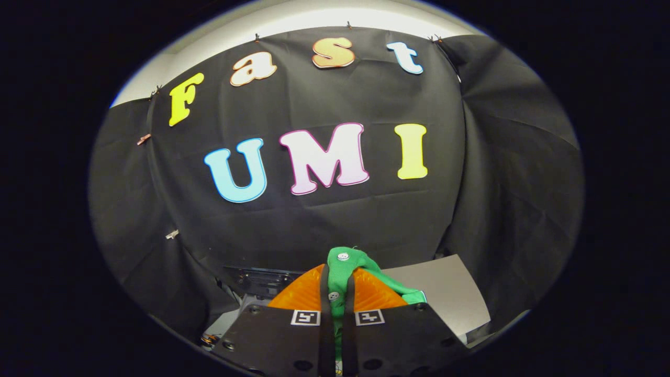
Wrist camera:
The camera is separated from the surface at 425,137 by 27 inches.
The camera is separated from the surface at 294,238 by 33 inches.
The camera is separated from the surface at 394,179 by 31 inches.
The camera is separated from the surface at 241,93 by 21 inches.
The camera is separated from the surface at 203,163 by 25 inches.
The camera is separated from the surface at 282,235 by 33 inches.
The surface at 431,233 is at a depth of 37 inches.
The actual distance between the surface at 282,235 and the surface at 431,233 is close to 35 inches.
